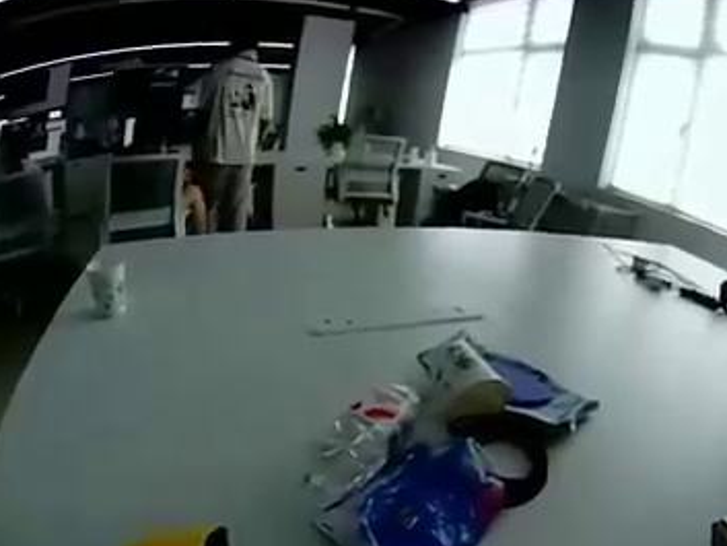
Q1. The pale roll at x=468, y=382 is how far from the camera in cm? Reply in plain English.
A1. The camera sees the pale roll at x=468, y=382 at a depth of 40.3 cm.

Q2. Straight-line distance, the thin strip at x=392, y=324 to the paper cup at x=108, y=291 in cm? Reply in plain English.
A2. From the thin strip at x=392, y=324 to the paper cup at x=108, y=291 it is 46.8 cm.

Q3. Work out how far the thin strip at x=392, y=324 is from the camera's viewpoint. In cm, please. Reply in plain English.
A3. In camera coordinates, the thin strip at x=392, y=324 has a depth of 66.4 cm.

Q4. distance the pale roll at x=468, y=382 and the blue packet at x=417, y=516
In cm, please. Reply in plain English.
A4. In the real scene, the pale roll at x=468, y=382 and the blue packet at x=417, y=516 are separated by 15.2 cm, point to point.

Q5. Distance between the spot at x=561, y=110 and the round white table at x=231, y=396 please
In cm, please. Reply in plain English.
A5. As the crow flies, the spot at x=561, y=110 to the round white table at x=231, y=396 is 329.7 cm.

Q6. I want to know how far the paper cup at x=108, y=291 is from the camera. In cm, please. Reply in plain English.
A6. The distance between the lens and the paper cup at x=108, y=291 is 61.7 cm.

